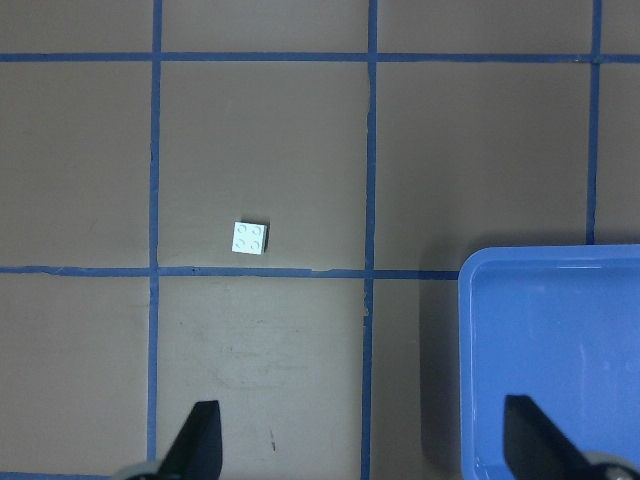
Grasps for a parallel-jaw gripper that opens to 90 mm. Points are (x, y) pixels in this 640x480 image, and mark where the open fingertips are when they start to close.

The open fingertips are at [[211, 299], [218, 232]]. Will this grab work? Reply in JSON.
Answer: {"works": false, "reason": "misses"}

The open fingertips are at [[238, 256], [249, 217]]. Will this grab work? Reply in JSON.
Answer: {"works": true}

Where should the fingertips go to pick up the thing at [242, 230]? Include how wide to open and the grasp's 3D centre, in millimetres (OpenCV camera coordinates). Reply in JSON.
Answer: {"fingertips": [[226, 235], [275, 241]], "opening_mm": 54, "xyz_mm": [-79, -4, 511]}

